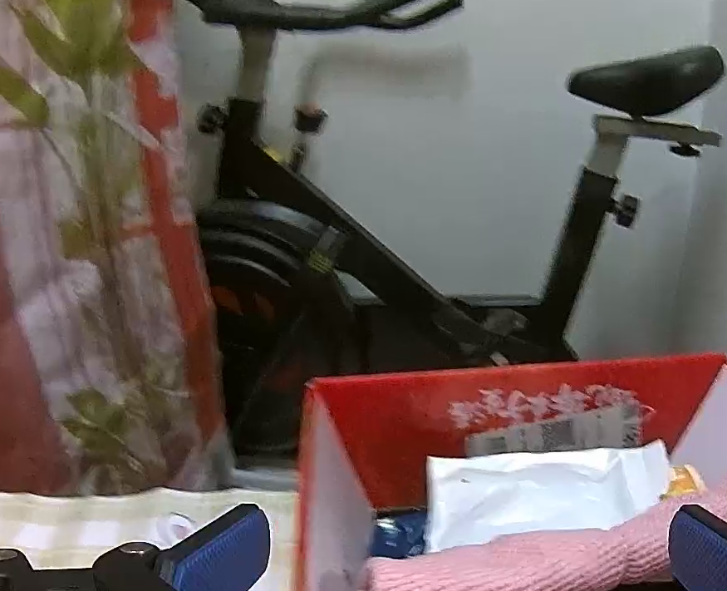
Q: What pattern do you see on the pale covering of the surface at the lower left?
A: A checked pattern
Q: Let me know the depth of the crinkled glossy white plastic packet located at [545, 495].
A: approx. 359 mm
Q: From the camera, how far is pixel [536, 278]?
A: approx. 1288 mm
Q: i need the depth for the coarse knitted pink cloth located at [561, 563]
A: approx. 256 mm
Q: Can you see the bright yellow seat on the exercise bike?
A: I can see the exercise bike's seat, but it is black, not bright yellow.
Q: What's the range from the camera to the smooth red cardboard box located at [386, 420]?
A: approx. 420 mm
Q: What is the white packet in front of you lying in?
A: The white packet is lying in the open red box.
